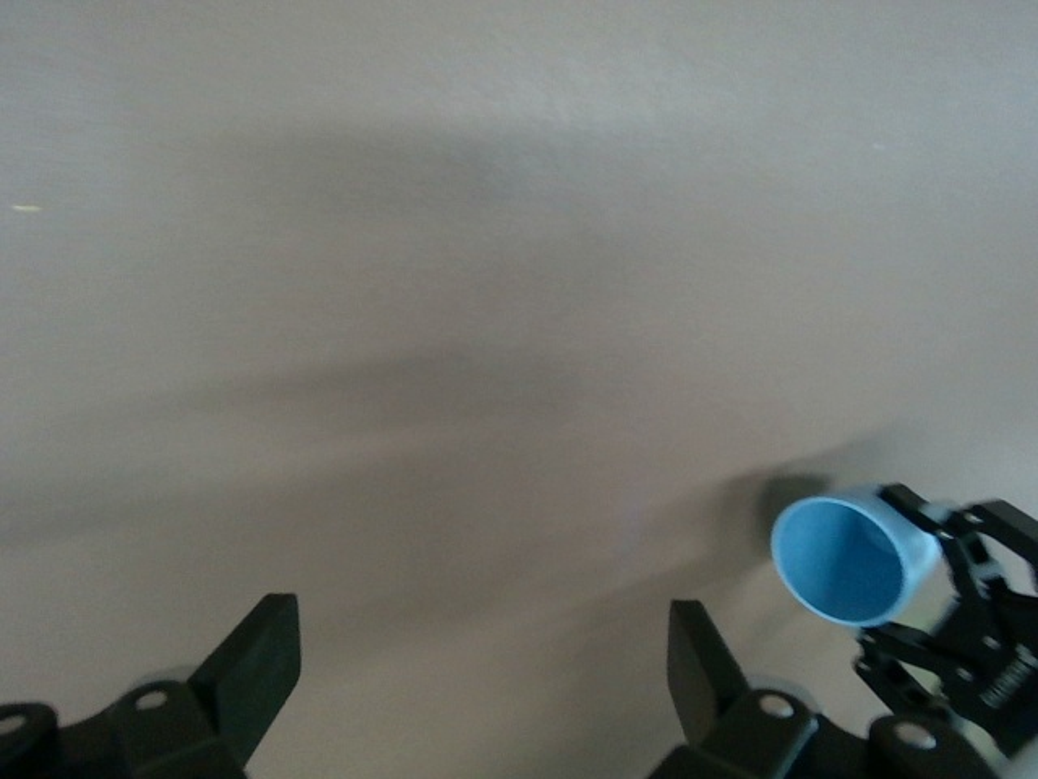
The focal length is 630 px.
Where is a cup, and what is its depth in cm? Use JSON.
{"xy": [852, 559], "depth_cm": 44.7}
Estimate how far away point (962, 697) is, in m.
0.355
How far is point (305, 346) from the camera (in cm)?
26.9
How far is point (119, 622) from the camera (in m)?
0.270
